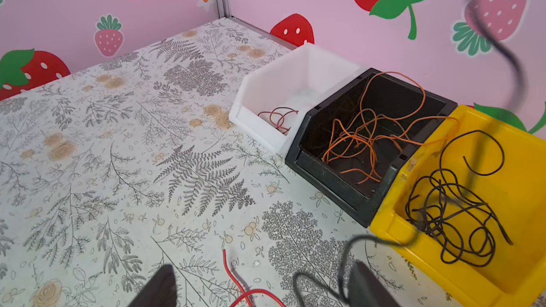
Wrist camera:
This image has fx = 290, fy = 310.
For someone behind the camera facing the same way, is the yellow bin located at (533, 194) on their left-hand side?
1) no 2) yes
1) no
After the wrist spins the camera 360 degrees about its viewing axis, where does the black bin located at (393, 97) appear, right or left?
1) right 2) left
1) right
Because of the black bin located at (393, 97), which side of the frame is the risky lane, right or left?
1) left 2) right
2) right
